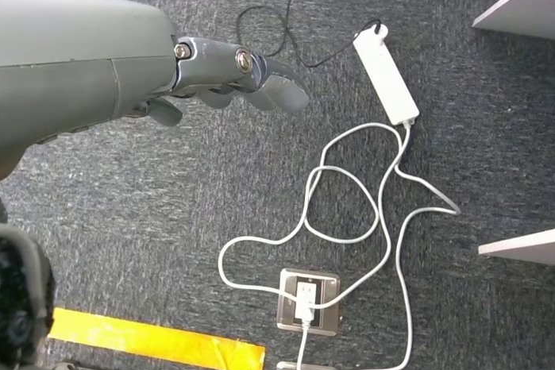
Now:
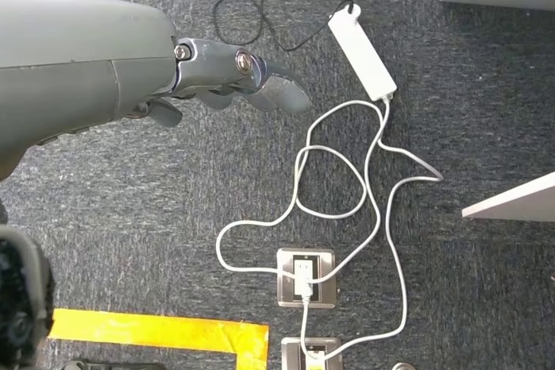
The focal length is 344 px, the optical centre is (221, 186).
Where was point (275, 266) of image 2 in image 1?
[277, 286]
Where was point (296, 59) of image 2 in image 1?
[317, 76]
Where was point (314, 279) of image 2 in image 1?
[317, 304]
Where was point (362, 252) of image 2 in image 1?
[369, 281]
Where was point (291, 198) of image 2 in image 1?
[300, 218]
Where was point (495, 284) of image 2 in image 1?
[509, 329]
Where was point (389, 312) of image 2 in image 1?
[392, 346]
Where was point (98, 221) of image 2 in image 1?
[103, 223]
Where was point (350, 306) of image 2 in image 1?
[351, 336]
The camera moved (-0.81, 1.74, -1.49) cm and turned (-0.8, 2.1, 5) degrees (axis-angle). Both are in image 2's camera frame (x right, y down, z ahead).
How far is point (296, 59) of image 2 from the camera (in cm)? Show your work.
Match in image 1: (317, 76)
Lens distortion: small
Without the rotation = (317, 76) rotated by (0.8, -2.1, -5) degrees = (294, 64)
Shift in y = 64 - 59 = 5 px, too small to triangulate
Estimated depth ≈ 84.6 cm
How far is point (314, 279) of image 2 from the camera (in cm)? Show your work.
Match in image 1: (317, 304)
Lens distortion: small
Without the rotation = (317, 304) rotated by (0.8, -2.1, -5) degrees = (313, 289)
Shift in y = 289 - 279 = 10 px
Pixels from centre = 289 - 186 = 103 px
Depth = (focal length × move down - pixels from centre × move ahead) / shift = (344 × 1.74 - 103 × (-1.49)) / 10 = (598.56 - (-153.47)) / 10 = 752.03 / 10 = 75.2 cm
